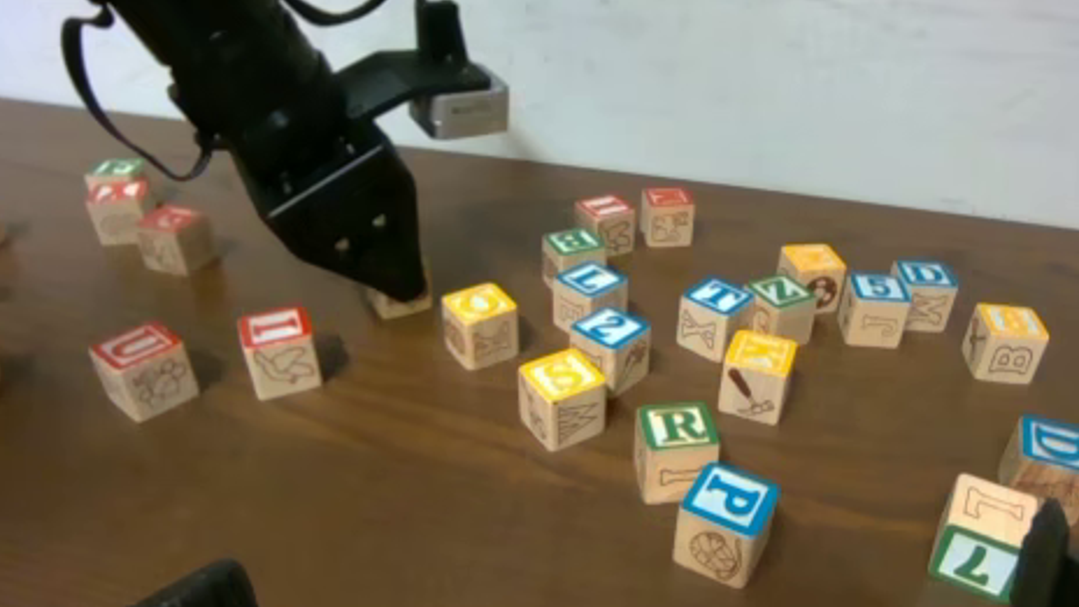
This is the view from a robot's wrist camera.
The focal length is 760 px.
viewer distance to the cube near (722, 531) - 0.27 m.
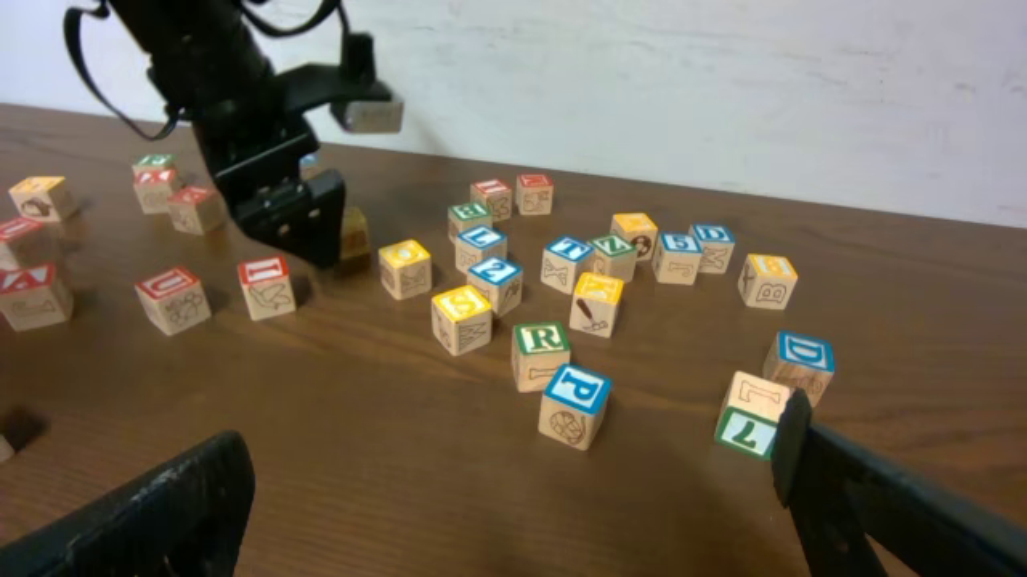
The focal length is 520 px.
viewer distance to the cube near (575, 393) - 0.28 m.
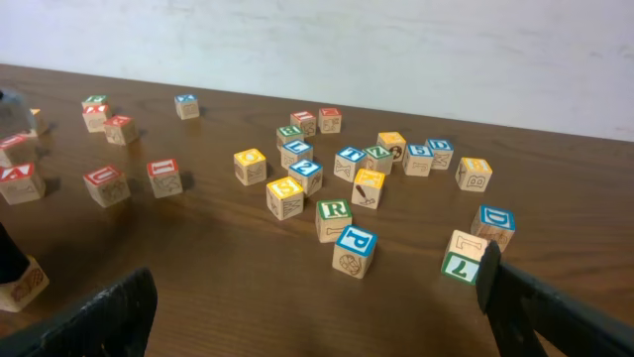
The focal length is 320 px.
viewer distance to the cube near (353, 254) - 0.27 m.
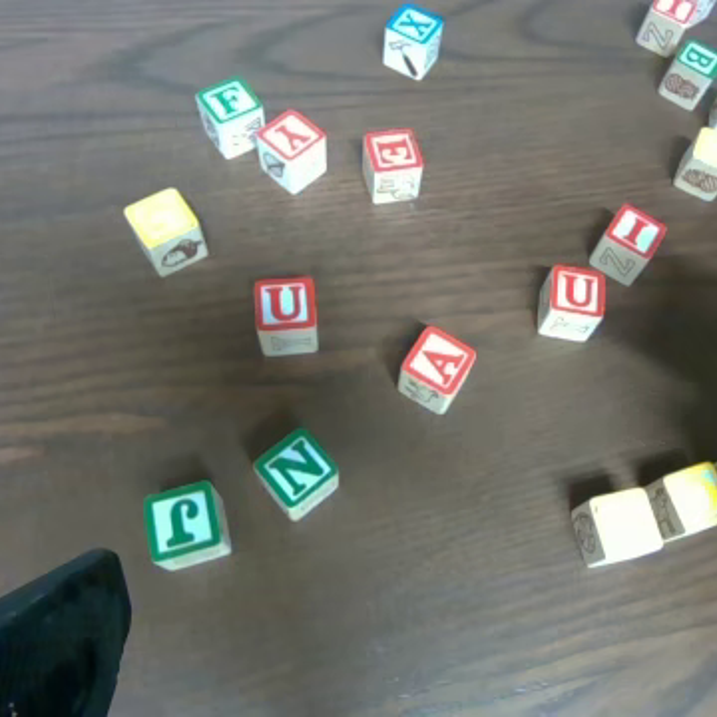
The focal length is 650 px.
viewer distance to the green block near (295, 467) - 0.30 m.
